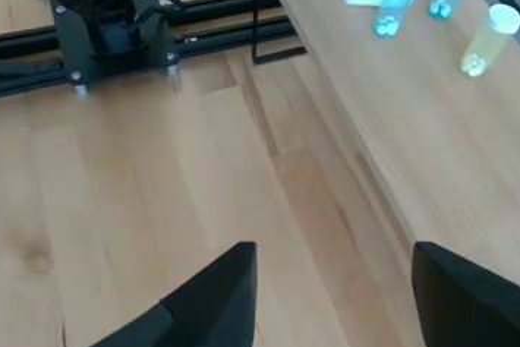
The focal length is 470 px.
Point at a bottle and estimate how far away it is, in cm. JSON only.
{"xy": [504, 19], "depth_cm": 36.4}
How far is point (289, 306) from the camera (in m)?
0.448
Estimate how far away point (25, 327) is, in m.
0.413
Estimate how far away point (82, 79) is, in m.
0.521
